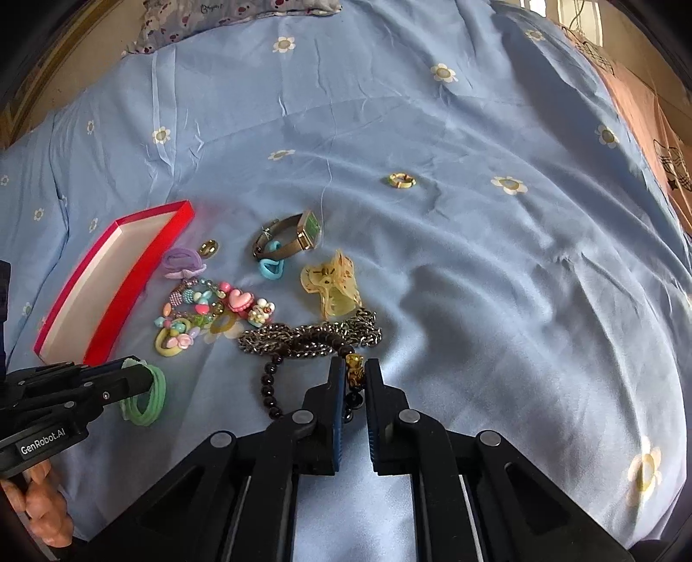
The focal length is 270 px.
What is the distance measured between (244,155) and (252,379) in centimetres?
39.4

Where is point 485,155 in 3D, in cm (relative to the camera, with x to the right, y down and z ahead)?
(20.8, -21.9, 33.2)

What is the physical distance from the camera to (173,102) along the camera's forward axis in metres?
0.36

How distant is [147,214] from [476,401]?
0.48 m

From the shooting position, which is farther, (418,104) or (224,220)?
(418,104)

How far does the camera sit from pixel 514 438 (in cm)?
10.7

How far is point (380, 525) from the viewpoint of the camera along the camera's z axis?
0.09 m

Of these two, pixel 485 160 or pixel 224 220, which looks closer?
pixel 224 220

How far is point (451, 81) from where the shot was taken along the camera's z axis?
0.34m

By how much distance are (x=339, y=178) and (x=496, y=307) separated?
22.1 centimetres

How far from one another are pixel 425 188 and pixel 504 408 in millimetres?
231

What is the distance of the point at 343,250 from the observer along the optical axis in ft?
0.71

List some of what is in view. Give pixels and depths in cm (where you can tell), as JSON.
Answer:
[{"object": "little ring", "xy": [402, 180]}, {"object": "bed", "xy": [432, 130], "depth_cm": 35.6}, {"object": "black bead bracelet", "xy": [271, 388]}]

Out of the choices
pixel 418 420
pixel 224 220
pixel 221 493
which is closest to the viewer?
pixel 221 493

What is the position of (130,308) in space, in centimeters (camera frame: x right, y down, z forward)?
(-23.4, 1.3, 21.0)

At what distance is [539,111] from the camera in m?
0.32

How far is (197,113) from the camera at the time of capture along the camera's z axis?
388 mm

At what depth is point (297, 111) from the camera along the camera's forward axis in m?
0.39
